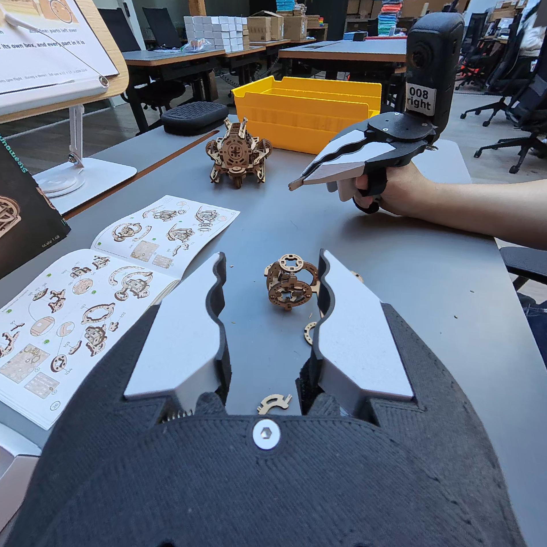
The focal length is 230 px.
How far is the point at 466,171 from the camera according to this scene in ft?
1.493

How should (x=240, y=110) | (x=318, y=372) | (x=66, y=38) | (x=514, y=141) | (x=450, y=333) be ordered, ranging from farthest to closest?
1. (x=514, y=141)
2. (x=240, y=110)
3. (x=66, y=38)
4. (x=450, y=333)
5. (x=318, y=372)

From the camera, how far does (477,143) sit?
2.651m

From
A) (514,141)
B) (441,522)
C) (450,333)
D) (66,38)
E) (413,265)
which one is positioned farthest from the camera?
(514,141)

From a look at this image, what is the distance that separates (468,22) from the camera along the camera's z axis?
4.538 meters

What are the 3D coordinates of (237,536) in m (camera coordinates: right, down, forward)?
(-0.006, 0.043, 0.038)

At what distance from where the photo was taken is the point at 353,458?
0.152 feet

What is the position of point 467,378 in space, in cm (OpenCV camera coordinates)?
(16.1, 8.7, 19.2)

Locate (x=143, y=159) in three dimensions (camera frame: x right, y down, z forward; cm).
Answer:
(-27.8, -24.3, 49.5)

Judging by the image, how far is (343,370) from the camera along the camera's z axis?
0.067 meters

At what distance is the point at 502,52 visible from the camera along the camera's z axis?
12.641 ft

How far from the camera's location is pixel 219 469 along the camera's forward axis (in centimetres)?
4.5

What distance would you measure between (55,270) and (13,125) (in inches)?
197.58

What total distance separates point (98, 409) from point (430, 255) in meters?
0.343

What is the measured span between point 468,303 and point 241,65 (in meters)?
3.669

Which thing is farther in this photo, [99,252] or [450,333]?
[99,252]

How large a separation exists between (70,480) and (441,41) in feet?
1.132

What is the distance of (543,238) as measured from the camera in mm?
297

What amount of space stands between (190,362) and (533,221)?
1.392ft

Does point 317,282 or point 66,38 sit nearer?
point 317,282

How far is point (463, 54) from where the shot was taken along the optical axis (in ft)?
14.482

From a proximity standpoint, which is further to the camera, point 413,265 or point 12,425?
point 413,265

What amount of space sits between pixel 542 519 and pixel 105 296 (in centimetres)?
36.7
